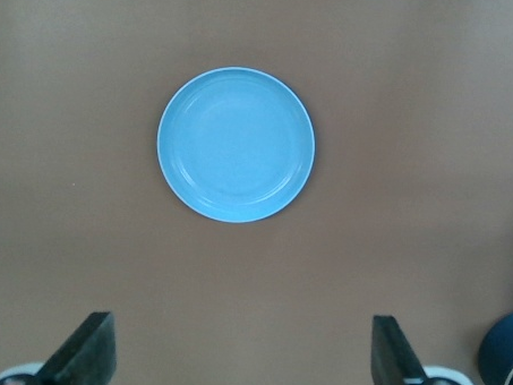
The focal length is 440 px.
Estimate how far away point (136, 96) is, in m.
0.563
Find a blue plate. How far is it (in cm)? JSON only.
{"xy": [234, 129], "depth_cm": 56.4}
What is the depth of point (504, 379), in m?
0.554
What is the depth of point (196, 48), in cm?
55.0
